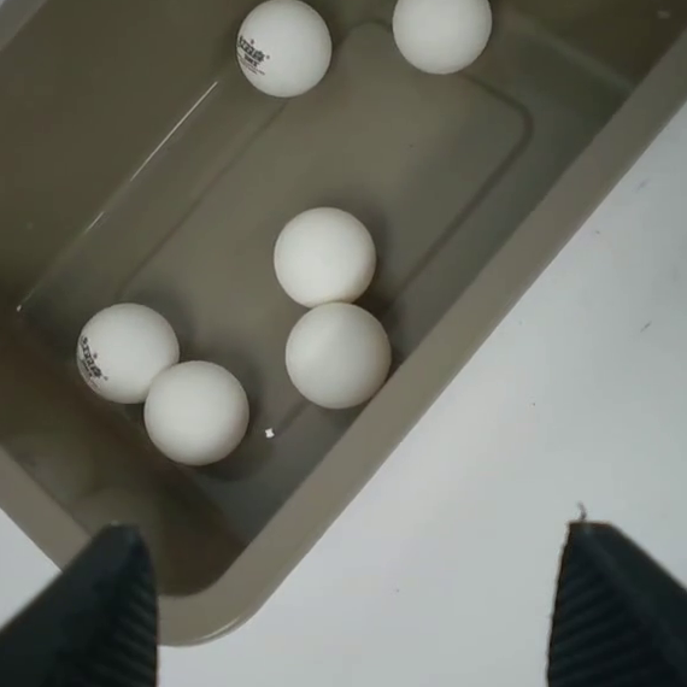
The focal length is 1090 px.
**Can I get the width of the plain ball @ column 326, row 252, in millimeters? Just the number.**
40

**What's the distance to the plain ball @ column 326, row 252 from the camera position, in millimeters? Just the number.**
421

